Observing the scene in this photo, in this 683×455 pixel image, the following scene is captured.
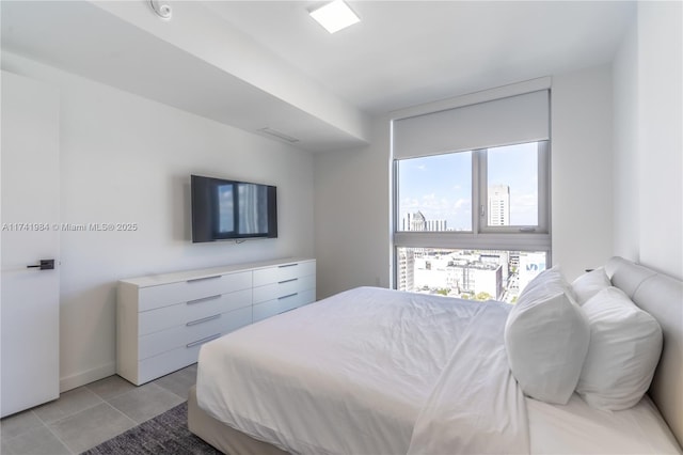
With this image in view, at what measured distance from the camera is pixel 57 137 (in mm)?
2047

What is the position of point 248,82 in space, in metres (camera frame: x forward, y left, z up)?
(2.32, 0.72, 1.12)

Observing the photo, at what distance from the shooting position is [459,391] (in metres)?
1.05

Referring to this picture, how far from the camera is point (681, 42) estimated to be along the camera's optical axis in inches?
50.6

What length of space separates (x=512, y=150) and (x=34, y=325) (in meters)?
4.34

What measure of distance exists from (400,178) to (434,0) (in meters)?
2.21

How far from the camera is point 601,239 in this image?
9.07ft

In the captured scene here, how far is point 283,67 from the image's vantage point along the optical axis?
263 cm

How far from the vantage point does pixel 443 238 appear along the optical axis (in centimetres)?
362

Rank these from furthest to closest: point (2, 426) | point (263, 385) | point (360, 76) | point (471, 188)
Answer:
1. point (471, 188)
2. point (360, 76)
3. point (2, 426)
4. point (263, 385)

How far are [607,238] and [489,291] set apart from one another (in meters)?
1.20

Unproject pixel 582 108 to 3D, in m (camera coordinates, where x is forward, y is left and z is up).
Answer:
(2.83, -2.28, 1.13)

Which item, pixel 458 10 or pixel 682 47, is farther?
pixel 458 10

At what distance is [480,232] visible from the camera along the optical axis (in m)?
3.43

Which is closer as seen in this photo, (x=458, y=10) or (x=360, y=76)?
(x=458, y=10)

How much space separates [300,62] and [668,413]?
302cm

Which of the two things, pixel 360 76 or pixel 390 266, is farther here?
pixel 390 266

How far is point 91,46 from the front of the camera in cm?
188

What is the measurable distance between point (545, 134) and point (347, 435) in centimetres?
329

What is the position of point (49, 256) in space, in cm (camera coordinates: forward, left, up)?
(202, 196, -20)

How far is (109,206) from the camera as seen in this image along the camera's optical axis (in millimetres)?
2428

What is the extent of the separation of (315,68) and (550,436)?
296 cm

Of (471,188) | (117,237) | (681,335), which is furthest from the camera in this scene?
(471,188)
